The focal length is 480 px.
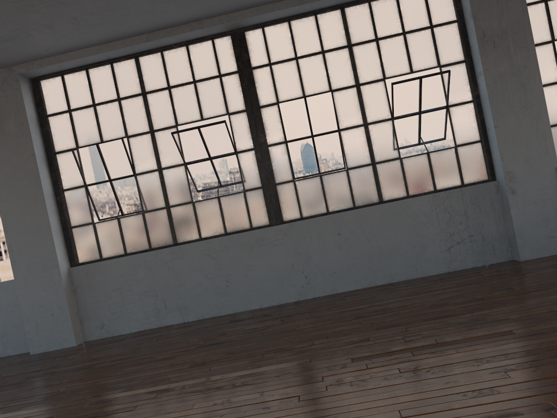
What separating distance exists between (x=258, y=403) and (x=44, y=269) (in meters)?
3.84

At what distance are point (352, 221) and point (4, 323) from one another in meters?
4.30

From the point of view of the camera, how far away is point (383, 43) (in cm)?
540

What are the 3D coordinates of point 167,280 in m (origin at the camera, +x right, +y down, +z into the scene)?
(-1.28, 0.67, 5.60)

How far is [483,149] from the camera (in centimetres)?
535

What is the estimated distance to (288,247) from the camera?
5479 millimetres

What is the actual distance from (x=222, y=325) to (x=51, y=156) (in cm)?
287

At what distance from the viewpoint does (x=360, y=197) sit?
5.48 meters

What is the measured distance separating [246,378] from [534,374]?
5.57 feet

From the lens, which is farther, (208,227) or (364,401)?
(208,227)

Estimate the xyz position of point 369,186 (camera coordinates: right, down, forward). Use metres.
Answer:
(1.03, -0.40, 5.46)

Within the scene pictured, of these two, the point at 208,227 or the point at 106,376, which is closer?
the point at 106,376

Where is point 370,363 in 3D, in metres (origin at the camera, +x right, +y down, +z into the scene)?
(0.56, 0.87, 2.96)

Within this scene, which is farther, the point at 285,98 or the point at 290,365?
the point at 285,98

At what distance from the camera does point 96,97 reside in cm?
567

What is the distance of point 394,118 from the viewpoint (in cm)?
541

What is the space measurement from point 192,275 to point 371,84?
117 inches

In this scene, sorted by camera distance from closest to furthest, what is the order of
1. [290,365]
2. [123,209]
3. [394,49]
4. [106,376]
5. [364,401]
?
[364,401] < [290,365] < [106,376] < [394,49] < [123,209]

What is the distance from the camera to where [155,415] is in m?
2.83

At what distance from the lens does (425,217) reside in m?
5.35

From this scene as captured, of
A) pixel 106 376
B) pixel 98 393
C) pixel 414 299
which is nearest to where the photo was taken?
pixel 98 393

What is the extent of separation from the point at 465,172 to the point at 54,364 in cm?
478

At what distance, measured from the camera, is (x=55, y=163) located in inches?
224
